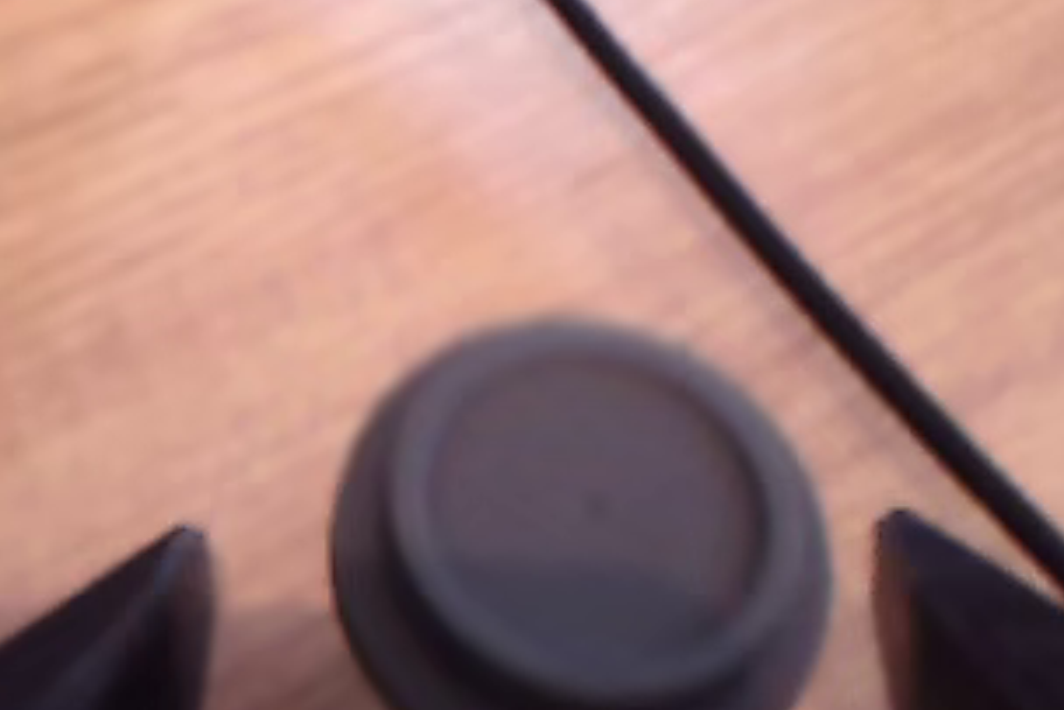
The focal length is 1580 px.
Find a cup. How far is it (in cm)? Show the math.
Position in the image: (582, 578)
Edges: (372, 678), (788, 447)
Apparent size = sqrt((788 - 372)^2 + (678 - 447)^2) = 476 px
Physical size ≈ 3.4 cm
Depth = focal length * physical size / apparent size = 1580 * 3.4 / 476 = 11.3 cm
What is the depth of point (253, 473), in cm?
15.1
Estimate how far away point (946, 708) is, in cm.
11.3
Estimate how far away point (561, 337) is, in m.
0.120
